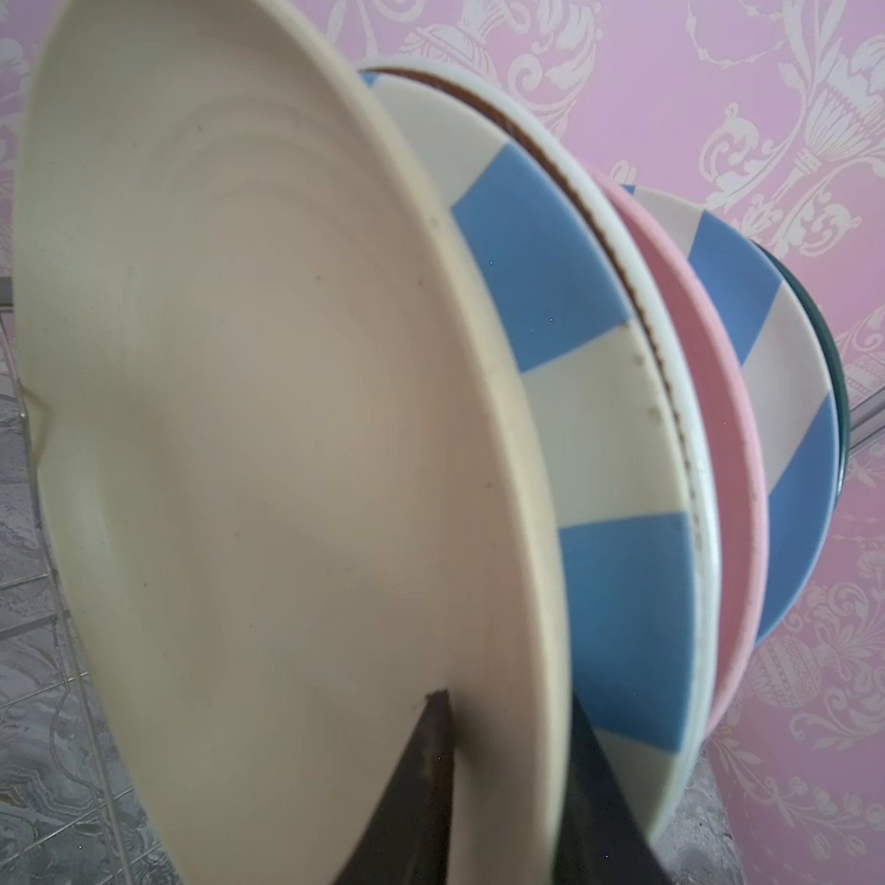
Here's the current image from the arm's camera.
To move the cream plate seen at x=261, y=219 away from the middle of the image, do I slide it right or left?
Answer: left
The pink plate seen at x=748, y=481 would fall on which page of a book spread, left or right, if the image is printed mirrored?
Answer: left
